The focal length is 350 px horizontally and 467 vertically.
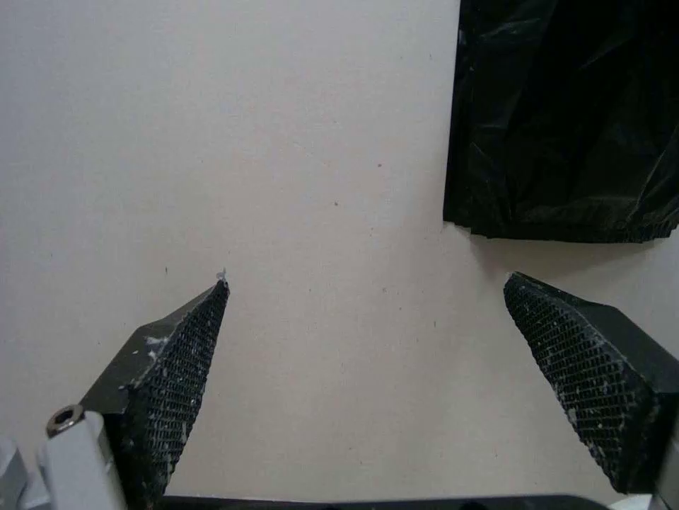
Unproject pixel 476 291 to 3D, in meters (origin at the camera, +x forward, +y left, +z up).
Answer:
(0.500, -0.201, -0.036)

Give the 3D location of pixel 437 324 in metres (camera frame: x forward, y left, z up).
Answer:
(0.512, -0.147, -0.073)

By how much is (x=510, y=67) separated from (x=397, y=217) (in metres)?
0.197

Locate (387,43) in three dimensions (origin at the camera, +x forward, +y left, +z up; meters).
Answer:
(0.459, -0.065, 0.215)

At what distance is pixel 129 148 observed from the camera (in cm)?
49.9

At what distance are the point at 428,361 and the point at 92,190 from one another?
0.541 m

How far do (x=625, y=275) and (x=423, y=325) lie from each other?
0.286m

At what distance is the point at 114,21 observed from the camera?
0.476 metres

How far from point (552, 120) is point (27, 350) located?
781 mm

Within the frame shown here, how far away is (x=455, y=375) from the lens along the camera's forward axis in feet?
1.714

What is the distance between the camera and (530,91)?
0.332 metres

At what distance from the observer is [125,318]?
538 mm

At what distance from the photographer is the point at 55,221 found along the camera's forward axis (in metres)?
0.520

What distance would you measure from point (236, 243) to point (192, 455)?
0.280 meters

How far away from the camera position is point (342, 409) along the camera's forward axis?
0.541 metres

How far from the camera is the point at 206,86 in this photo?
1.577ft

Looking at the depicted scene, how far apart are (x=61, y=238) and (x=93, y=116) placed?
0.152 metres

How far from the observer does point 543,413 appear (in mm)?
522
